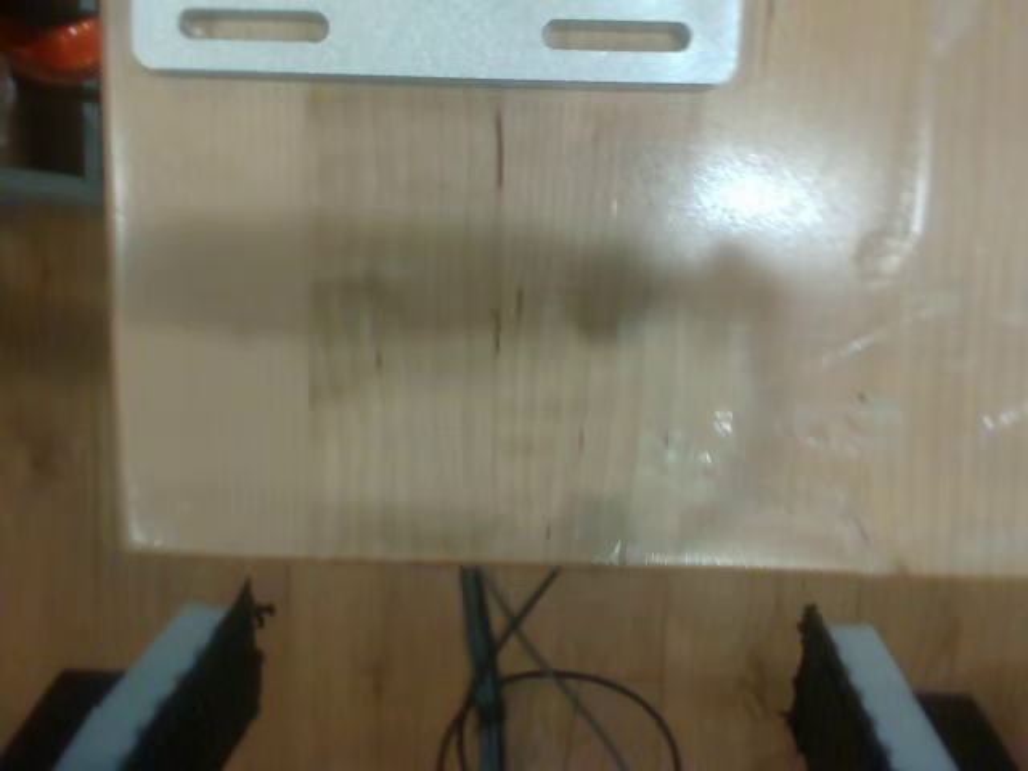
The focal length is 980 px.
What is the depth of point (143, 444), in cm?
22.9
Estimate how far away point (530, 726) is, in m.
1.081
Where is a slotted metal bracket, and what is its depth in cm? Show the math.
Location: (436, 39)
Edge pixels: (132, 44), (739, 44)
Span in pixels = 739 - 132 = 607 px
Real span ≈ 12.9 cm
Distance from the camera = focal length × real span / span in pixels = 980 × 12.9 / 607 = 20.8 cm
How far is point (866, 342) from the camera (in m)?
0.227
